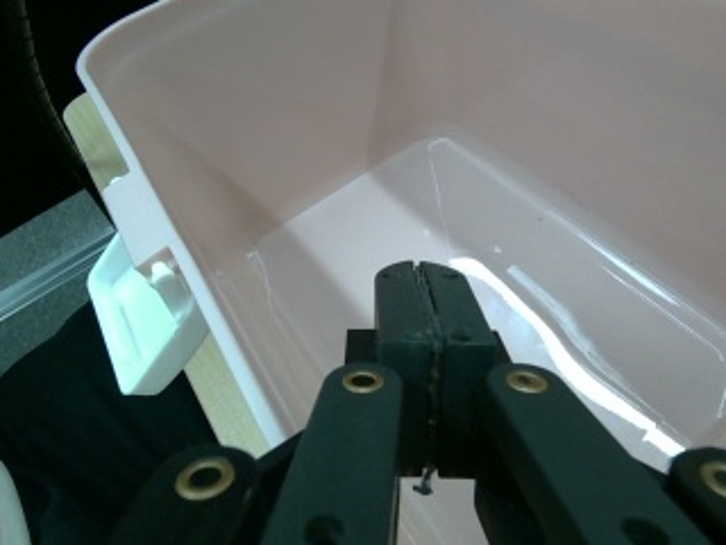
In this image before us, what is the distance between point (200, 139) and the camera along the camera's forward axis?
21.9 centimetres

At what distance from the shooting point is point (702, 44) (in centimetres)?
13.7

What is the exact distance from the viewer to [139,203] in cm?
11.4

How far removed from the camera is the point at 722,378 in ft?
0.589

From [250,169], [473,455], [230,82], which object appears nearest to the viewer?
[473,455]

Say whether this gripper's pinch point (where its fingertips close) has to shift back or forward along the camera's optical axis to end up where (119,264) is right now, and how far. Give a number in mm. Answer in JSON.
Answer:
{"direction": "forward", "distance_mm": 22}

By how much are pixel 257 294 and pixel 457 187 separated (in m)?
0.120

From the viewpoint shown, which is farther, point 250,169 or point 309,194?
point 309,194

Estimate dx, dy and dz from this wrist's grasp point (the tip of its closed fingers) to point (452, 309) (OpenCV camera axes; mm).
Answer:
(5, 0, -24)

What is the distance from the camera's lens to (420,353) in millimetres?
79

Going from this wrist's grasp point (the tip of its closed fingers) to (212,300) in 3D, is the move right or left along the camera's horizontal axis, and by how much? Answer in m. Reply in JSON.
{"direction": "left", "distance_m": 0.035}

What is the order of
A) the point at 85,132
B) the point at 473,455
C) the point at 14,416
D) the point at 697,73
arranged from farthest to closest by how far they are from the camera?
the point at 85,132 → the point at 14,416 → the point at 697,73 → the point at 473,455

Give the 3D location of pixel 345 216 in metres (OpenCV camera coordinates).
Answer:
(-0.009, -0.031, 0.272)

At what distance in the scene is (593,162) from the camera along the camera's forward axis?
202 millimetres

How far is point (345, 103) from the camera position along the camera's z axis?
25.2 centimetres

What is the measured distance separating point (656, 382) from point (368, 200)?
164 mm

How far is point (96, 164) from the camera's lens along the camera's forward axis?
36.5cm

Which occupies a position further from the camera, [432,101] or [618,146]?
[432,101]

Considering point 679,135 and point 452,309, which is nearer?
point 452,309

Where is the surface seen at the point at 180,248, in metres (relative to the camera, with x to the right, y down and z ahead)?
(-0.037, -0.005, 0.102)

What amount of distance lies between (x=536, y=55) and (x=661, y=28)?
0.189 feet

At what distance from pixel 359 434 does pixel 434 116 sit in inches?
9.79

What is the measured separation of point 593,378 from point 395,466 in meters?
0.162

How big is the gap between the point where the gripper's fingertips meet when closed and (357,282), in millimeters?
134

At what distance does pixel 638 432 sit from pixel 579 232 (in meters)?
0.093

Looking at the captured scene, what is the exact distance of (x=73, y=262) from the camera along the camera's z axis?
1.252 metres

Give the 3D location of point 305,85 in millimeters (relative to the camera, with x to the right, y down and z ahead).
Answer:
(-27, -88, 232)
